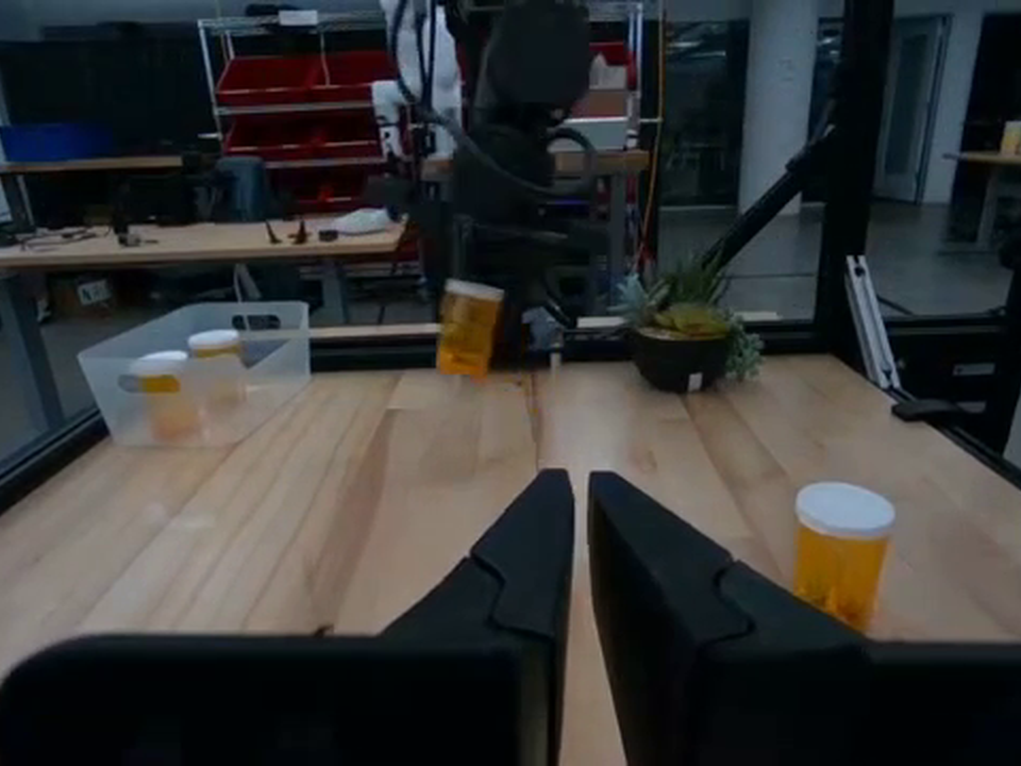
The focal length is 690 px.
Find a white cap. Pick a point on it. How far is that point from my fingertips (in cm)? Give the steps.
Where the fingertips would meet: pixel (590, 508), depth ≈ 11.0 cm
White cap: pixel (845, 511), depth ≈ 33.7 cm
Forward = object depth − fingertip depth = 33.7 − 11.0 = 22.7 cm
Right of the fingertips ≈ 14.6 cm
Down from the fingertips ≈ 4.2 cm
Straight-line distance = √(forward² + right² + down²) = √(22.7² + 14.6² + 4.2²) = 27.3 cm
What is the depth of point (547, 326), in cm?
77.4
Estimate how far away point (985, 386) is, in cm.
76.8
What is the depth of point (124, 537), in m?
0.459
